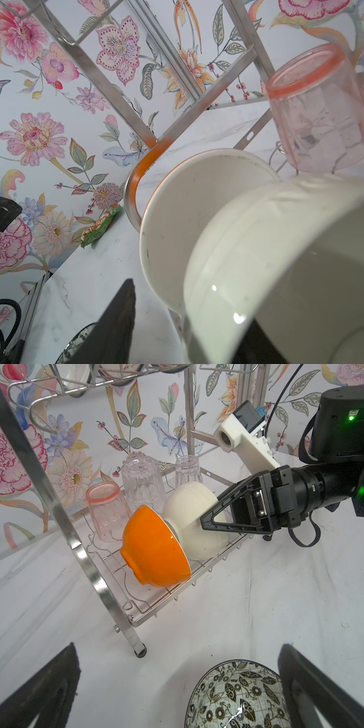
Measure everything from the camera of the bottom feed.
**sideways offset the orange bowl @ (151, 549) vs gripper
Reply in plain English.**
To be in line with the orange bowl @ (151, 549), the fingertips should slide 1.2 inches to the left.

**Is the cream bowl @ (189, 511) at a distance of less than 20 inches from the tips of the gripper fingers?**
yes

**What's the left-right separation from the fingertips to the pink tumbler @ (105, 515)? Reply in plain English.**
Lining my fingers up with the pink tumbler @ (105, 515) takes a sideways move of 4.6 inches to the left.

